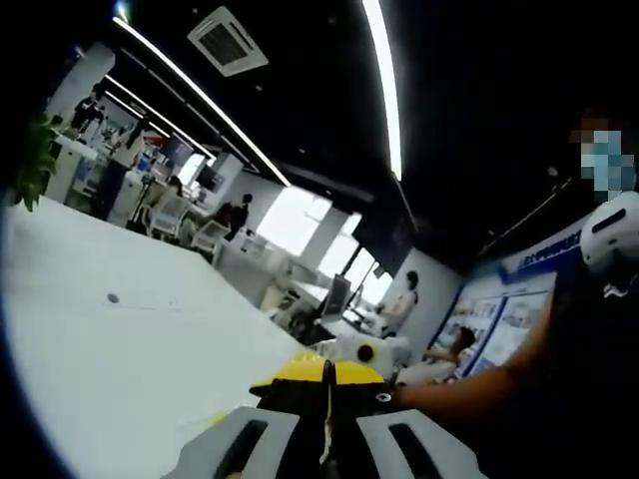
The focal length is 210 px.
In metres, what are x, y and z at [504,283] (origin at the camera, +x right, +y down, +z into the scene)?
(2.331, 0.312, 2.108)

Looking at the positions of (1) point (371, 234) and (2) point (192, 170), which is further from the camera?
(2) point (192, 170)

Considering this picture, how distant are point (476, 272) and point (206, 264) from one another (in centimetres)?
440.6

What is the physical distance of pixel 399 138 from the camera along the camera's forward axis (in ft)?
5.639

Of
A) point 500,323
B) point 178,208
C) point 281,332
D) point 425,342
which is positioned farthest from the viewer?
point 425,342

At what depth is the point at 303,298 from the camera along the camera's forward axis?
2332 millimetres

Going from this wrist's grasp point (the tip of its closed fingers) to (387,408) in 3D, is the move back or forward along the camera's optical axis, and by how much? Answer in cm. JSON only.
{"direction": "back", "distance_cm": 6.6}

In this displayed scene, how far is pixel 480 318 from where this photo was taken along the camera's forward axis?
2.302 m

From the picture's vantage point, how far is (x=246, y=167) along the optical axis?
5787 millimetres

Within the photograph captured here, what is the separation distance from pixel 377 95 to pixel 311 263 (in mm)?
3906

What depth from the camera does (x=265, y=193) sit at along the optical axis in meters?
5.632

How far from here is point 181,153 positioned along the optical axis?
2.300 metres

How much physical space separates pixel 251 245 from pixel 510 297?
460.1 cm

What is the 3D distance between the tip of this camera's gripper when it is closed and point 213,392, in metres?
0.392

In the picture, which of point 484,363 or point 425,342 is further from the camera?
point 425,342

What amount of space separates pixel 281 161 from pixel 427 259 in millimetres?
4090

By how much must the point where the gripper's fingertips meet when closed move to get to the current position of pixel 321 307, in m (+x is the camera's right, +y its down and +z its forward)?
(-0.044, 0.206, 1.005)

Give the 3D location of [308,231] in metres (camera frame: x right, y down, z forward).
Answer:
(-0.562, -0.734, 5.217)

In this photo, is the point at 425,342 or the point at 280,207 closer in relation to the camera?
the point at 425,342

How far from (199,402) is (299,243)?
196.34 inches

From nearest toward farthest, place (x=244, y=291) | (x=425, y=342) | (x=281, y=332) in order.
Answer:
(x=281, y=332) → (x=244, y=291) → (x=425, y=342)

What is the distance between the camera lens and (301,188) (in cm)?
549.4

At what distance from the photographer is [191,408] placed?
0.821 ft

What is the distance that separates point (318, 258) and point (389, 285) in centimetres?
178.7

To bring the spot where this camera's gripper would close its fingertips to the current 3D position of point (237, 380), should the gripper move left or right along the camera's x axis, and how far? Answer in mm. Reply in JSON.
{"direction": "left", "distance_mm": 225}

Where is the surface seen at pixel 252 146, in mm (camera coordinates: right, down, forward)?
(-1670, -2434, 3799)

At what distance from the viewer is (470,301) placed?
10.024 feet
